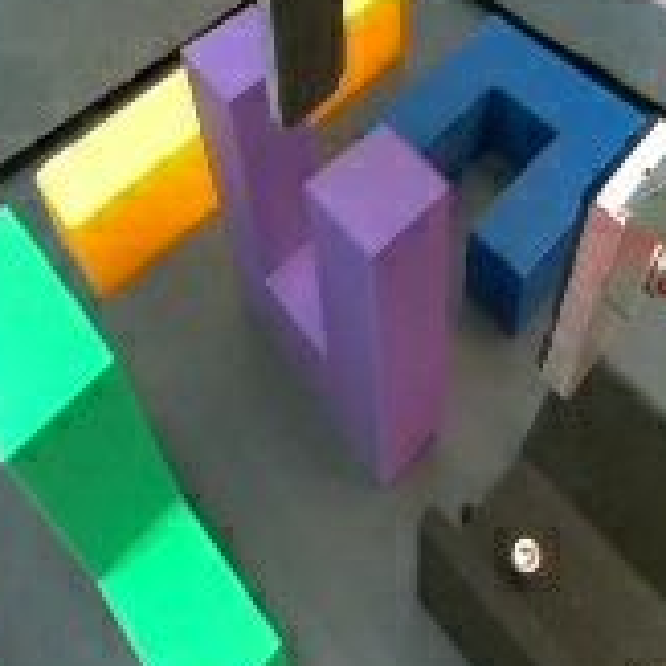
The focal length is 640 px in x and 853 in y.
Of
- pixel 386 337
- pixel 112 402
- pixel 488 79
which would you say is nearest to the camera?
pixel 112 402

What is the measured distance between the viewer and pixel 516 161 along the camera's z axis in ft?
1.05

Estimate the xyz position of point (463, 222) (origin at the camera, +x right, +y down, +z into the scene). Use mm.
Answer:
(64, -40, 308)

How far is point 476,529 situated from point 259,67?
0.14 m

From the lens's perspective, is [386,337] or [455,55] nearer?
[386,337]

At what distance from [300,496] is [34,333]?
0.373ft

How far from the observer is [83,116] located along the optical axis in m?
0.37

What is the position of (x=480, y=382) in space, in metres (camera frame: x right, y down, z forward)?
(0.062, 0.015, 0.265)

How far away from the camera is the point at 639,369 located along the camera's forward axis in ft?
0.85

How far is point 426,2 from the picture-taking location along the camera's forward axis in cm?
39.7

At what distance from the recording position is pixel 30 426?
0.15 meters

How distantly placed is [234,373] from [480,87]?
0.16m

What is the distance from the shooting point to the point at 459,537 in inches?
7.26

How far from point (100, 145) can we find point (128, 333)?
0.07m

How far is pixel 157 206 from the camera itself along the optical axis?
30.4 cm

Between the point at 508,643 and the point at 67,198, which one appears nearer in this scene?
the point at 508,643

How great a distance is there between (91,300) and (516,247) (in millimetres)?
194

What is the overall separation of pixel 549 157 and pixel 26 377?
22.0cm

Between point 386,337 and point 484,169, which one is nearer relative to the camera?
point 386,337

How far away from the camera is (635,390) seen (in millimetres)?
213

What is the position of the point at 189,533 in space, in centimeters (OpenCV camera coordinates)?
(-4.3, 4.6, 19.8)

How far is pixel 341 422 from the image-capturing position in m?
0.26

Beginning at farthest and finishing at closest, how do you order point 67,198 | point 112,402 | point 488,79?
point 488,79 → point 67,198 → point 112,402
